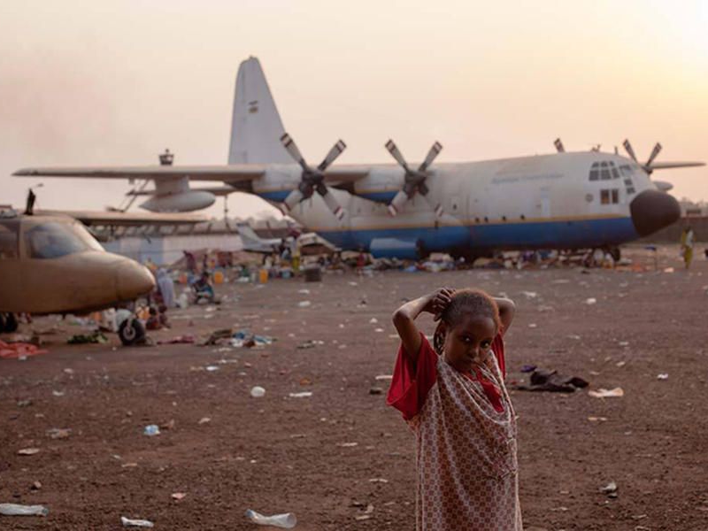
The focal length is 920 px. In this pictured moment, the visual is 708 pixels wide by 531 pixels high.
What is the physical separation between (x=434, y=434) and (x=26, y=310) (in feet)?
36.8

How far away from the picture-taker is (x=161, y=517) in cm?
514

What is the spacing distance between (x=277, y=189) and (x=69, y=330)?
17802 mm

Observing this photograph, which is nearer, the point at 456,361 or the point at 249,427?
the point at 456,361

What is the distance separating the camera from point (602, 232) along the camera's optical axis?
92.3 ft

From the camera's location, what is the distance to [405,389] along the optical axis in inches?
129

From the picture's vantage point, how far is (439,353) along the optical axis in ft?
11.7

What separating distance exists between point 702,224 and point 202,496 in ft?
195

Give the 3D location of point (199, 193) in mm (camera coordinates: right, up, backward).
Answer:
(-4935, 2305, -29464)

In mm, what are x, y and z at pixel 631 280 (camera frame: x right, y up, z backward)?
(7035, -393, -23322)

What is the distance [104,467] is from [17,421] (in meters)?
2.00

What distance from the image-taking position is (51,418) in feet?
26.3

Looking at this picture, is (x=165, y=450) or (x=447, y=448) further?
(x=165, y=450)

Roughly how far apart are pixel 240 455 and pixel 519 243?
80.9 ft

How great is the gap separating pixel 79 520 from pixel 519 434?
3.30m

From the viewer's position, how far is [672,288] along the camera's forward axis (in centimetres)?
2079

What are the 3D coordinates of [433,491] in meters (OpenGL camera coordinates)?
(0.28, -0.80, -3.26)

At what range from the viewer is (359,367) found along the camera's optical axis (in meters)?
10.4

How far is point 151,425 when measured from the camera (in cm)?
761

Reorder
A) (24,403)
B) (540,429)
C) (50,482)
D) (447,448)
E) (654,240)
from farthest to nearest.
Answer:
(654,240) → (24,403) → (540,429) → (50,482) → (447,448)

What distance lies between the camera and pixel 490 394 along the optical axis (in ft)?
11.0

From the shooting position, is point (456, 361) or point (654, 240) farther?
point (654, 240)

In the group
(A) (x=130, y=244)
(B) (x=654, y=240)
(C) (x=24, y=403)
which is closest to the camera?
(C) (x=24, y=403)
